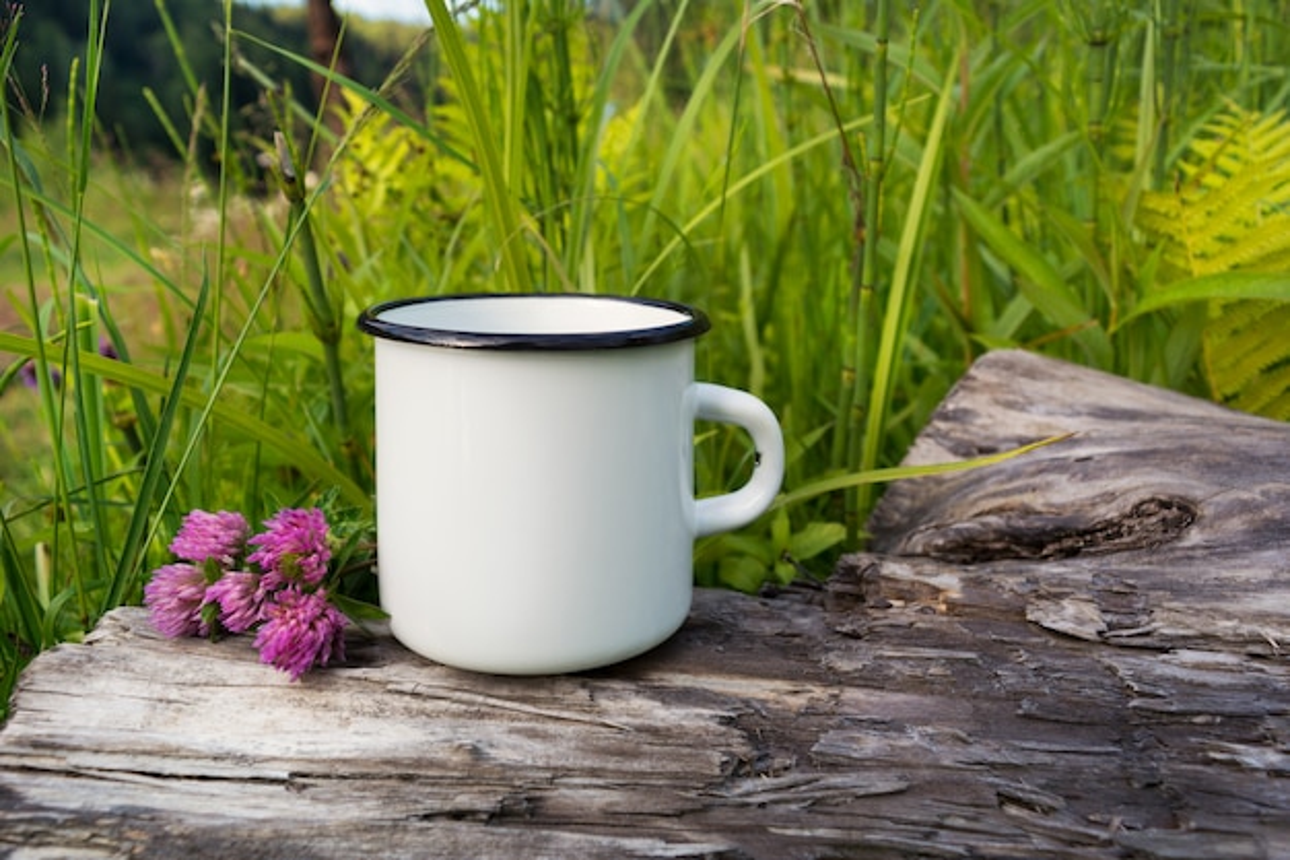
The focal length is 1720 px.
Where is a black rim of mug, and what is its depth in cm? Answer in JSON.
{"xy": [536, 339], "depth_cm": 39.3}
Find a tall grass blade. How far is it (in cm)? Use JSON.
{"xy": [903, 287], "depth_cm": 51.0}
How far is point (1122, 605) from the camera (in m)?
0.435
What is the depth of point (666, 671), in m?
0.426
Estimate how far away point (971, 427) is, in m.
0.520
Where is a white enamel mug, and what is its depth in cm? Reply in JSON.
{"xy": [545, 475], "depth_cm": 40.3}
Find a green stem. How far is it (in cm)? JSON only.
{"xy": [318, 304], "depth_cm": 45.7}
